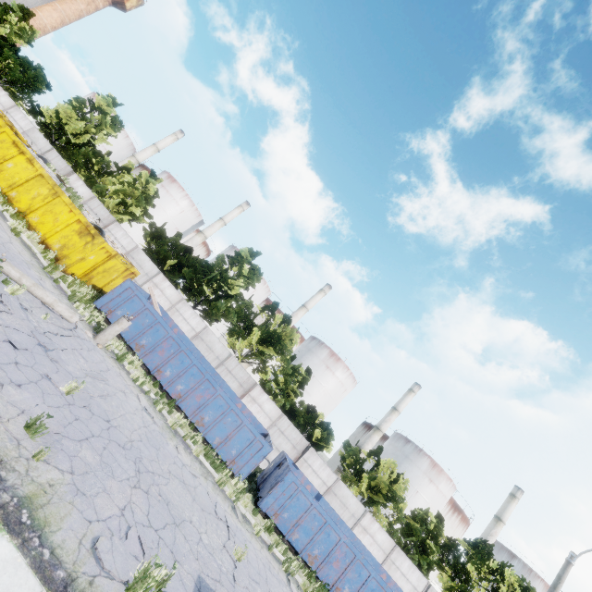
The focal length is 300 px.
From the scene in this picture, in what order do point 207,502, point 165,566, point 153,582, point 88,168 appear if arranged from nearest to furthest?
point 153,582 < point 165,566 < point 207,502 < point 88,168

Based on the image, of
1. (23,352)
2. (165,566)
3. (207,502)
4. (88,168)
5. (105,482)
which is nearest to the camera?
(165,566)

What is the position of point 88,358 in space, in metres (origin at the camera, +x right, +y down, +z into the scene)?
(-7.29, 2.19, 10.39)

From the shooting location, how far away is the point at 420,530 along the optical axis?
82.3 ft

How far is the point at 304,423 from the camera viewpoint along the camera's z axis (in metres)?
25.5

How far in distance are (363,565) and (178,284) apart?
2566cm

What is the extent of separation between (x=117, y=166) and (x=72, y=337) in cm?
2619

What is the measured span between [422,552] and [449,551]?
3.34 meters

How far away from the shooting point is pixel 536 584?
47.8 m

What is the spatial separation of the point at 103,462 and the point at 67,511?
1926 millimetres

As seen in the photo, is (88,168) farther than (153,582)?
Yes

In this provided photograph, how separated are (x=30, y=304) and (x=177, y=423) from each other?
7422mm

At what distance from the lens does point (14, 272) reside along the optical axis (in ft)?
32.1

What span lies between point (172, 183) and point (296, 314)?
35763mm

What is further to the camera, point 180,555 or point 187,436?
point 187,436

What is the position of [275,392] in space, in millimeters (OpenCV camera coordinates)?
(-2159, 10026, 30703)

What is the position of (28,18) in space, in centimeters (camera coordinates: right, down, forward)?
(-2977, -3080, 3291)

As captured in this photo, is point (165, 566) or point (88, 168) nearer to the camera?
point (165, 566)

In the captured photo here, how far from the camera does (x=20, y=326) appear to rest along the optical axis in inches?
324

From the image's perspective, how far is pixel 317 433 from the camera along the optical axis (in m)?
24.2

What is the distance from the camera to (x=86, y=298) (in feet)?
49.2

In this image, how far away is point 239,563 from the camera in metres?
8.84

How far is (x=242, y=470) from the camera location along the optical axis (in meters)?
14.2
